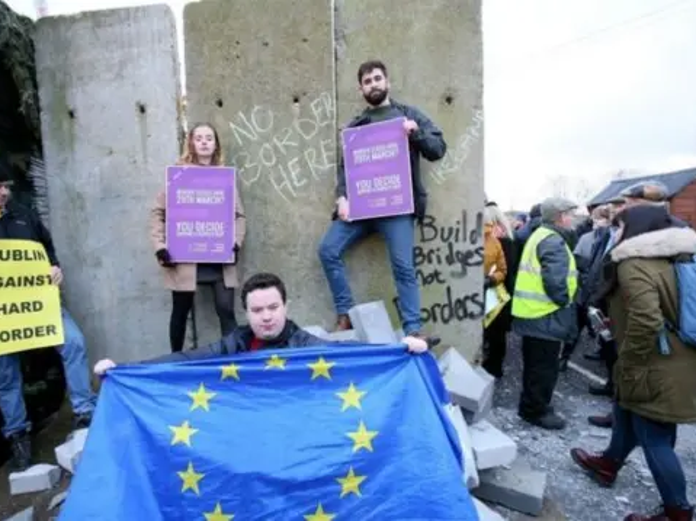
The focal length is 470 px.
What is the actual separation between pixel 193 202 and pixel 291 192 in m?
0.89

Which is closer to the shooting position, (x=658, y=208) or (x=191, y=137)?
(x=658, y=208)

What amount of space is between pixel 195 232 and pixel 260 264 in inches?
29.6

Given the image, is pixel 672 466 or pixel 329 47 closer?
pixel 672 466

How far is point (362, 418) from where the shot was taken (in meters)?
2.19

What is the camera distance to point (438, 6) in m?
4.02

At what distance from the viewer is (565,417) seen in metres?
4.34

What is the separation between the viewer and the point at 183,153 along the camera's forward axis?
382 cm

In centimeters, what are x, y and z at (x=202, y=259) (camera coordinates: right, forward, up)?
(-116, 363, 1)

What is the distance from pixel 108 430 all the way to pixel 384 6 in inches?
150

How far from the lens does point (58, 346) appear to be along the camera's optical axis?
3.28 metres

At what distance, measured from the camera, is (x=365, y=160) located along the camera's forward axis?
371 cm

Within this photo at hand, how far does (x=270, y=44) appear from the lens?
13.3 ft

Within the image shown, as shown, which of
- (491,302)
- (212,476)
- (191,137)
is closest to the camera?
(212,476)

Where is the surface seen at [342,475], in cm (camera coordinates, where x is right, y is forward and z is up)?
(-3, 207, -95)

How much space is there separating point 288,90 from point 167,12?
51.0 inches

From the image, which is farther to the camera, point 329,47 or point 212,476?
point 329,47

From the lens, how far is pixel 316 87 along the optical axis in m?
4.06

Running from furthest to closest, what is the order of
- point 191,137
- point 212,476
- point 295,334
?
point 191,137 → point 295,334 → point 212,476

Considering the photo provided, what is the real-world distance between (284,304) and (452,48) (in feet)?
9.35

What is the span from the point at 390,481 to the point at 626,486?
2.20 metres

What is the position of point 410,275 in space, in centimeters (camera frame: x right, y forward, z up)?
(48, 366, -11)

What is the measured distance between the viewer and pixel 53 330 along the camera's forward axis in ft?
10.3
